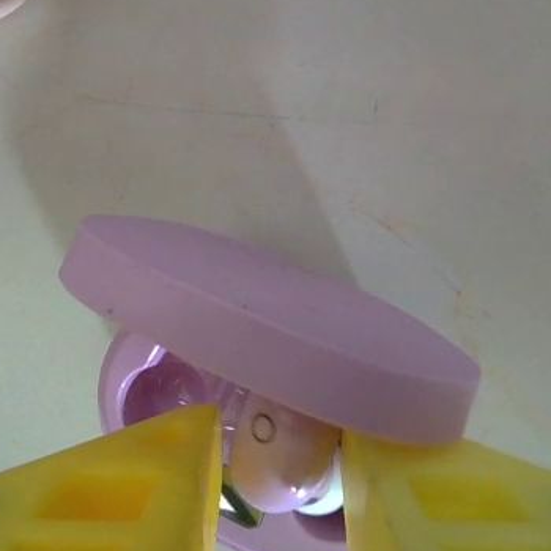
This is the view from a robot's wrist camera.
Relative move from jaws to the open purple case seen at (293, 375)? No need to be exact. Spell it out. right: one millimetre; up: twenty-eight millimetres; back: eighteen millimetres
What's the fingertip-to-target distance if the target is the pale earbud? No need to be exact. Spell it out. eleven millimetres
